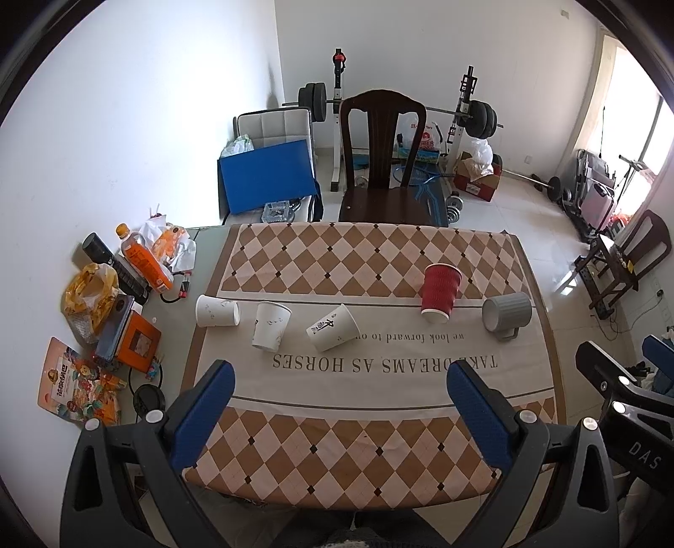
Camera distance of the surface at (321, 302)?

approximately 59.2 cm

Distance of the surface at (186, 286) from camera < 30 cm? Yes or no?

no

How far away from the viewer does the surface at (258, 421) sit?

approximately 44.5 cm

Check whether the distance from the camera to the surface at (457, 456) is below 80 cm. Yes or no?

yes

What distance is there between the surface at (486, 208) and the surface at (457, 456)?

approximately 210.1 cm

From the surface at (218, 402), how far is the surface at (461, 106)?

approximately 229.7 cm

Find which of the surface at (486, 208) and the surface at (461, 106) lies farther from the camera.

the surface at (486, 208)

5 cm: is the surface at (218, 402) farther than that from the camera? Yes or no?

yes

